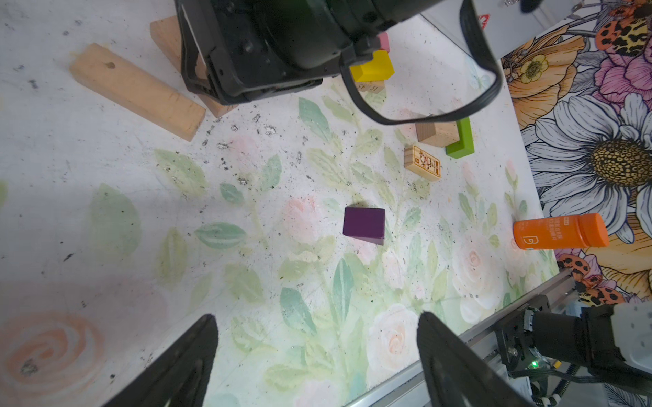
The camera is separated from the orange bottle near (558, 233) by 16.0 inches.
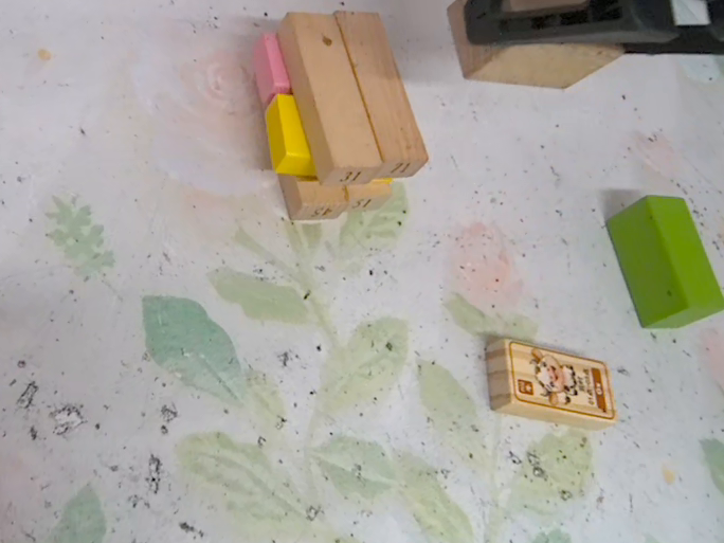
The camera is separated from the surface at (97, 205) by 11.1 inches.
